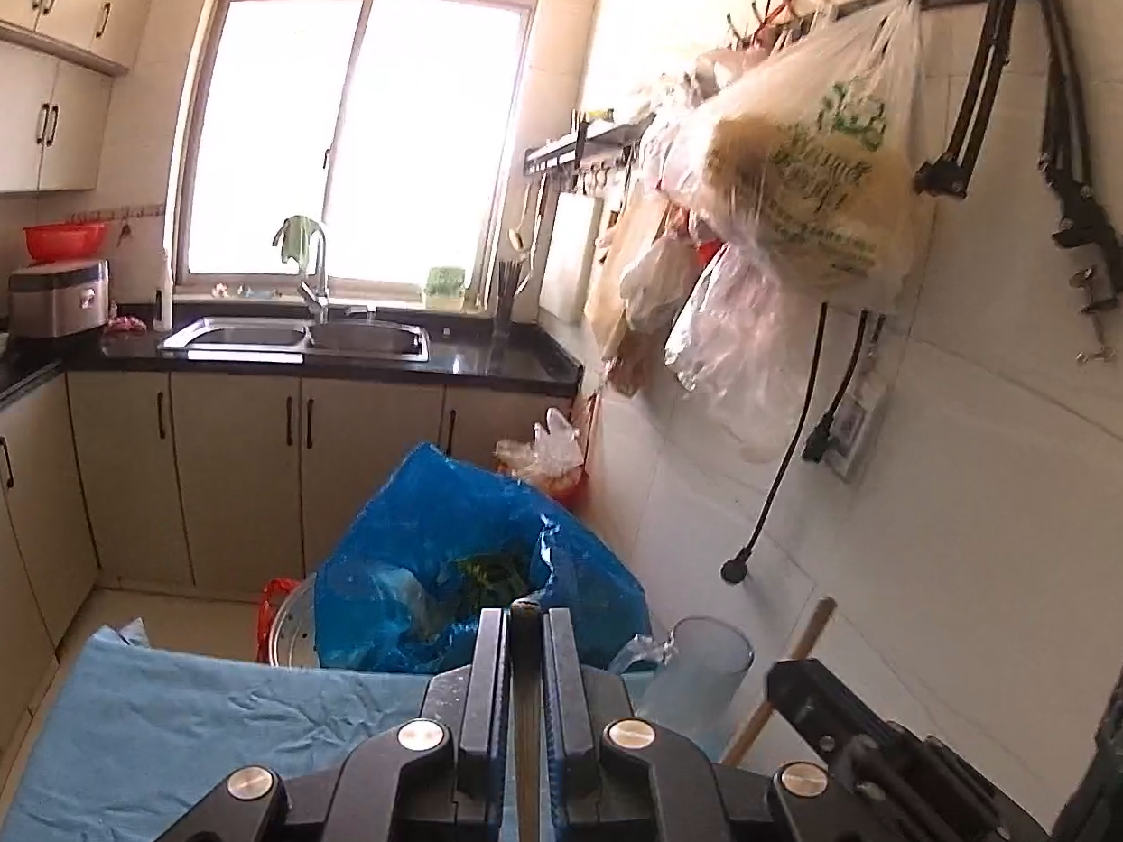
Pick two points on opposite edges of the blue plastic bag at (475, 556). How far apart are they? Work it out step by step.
True span ≈ 40.7 cm
Endpoints: (325, 562), (611, 552)
Apparent span = √((611 − 325)² + (562 − 552)²) = 286 px
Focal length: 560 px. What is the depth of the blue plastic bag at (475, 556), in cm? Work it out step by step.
Depth = focal length × true span ÷ apparent span = 560 × 40.7 ÷ 286 = 79.7 cm
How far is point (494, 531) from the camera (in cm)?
82.3
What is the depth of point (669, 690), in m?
0.46
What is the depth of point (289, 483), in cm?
138.5
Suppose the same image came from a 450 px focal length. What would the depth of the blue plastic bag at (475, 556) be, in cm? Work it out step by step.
Depth = focal length × true span ÷ apparent span = 450 × 40.7 ÷ 286 = 64.0 cm
